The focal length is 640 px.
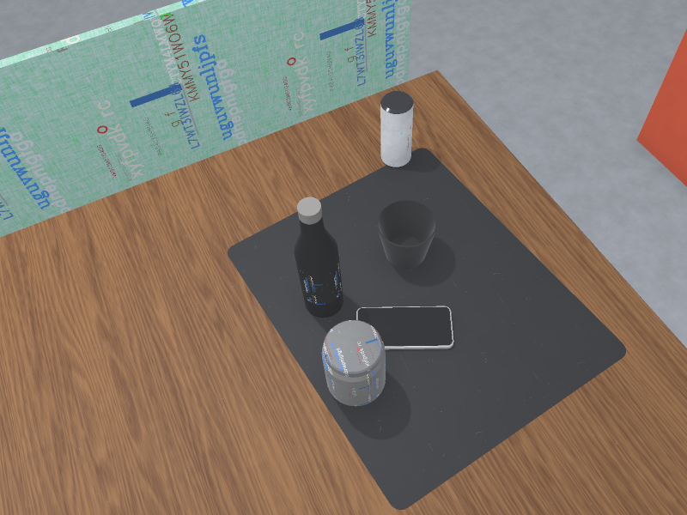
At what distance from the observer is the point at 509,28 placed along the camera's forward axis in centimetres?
265.0

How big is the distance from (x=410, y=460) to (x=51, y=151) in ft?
2.734

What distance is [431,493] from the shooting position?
820 millimetres

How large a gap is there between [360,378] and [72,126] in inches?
28.25

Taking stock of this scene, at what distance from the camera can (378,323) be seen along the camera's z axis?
95.2 centimetres

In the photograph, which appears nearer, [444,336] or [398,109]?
[444,336]

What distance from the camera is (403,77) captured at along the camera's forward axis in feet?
4.697

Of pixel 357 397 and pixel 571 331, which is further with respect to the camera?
pixel 571 331

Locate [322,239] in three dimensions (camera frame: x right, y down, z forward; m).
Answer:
(-0.027, -0.023, 0.837)

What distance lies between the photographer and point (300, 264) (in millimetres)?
865

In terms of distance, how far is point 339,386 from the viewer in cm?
84.0

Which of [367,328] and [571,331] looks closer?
[367,328]

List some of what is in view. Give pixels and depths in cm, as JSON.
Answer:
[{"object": "jar", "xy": [354, 362], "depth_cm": 80.9}, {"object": "bottle", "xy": [318, 262], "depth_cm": 85.2}, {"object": "phone", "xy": [410, 326], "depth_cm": 94.6}, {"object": "can", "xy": [396, 128], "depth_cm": 104.9}]

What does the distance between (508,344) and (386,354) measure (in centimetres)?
17.6

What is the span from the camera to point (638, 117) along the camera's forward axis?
232.9cm

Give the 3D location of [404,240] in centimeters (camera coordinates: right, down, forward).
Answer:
(9.9, -2.7, 103.8)

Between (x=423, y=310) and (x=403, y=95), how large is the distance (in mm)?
350

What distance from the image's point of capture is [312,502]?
0.822m
